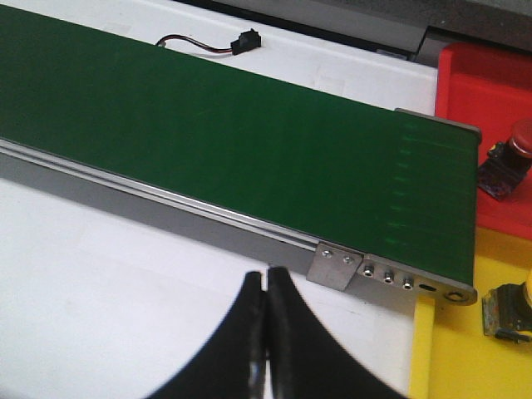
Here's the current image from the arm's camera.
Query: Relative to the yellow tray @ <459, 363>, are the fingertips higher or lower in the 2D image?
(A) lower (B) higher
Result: B
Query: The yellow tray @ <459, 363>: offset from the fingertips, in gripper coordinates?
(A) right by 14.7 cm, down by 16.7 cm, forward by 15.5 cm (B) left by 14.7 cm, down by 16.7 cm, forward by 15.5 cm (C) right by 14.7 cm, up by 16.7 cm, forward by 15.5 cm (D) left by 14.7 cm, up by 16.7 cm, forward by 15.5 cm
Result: A
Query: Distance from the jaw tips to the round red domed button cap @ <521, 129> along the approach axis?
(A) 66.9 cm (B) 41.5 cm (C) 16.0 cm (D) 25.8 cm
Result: D
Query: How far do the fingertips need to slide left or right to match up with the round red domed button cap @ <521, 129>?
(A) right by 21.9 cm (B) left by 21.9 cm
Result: A
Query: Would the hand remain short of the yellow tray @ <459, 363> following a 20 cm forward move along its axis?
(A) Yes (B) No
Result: B
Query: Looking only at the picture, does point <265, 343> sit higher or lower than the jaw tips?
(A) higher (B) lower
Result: B
